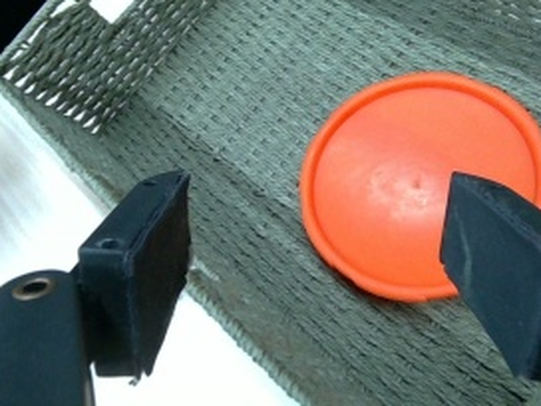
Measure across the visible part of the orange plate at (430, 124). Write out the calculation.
Physical size ≈ 15.0 cm
Opposite edges: (327, 262), (512, 100)
Size in the image = √((512 − 327)² + (262 − 100)²) = 246 px
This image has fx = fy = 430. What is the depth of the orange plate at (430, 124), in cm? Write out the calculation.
Distance = focal length × physical size / size in the image = 430 × 15.0 / 246 = 26.2 cm
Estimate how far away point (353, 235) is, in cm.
27.1
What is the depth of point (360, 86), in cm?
32.6
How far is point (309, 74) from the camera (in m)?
0.346
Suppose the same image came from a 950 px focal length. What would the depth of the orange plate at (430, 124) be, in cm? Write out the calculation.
Distance = focal length × physical size / size in the image = 950 × 15.0 / 246 = 57.9 cm
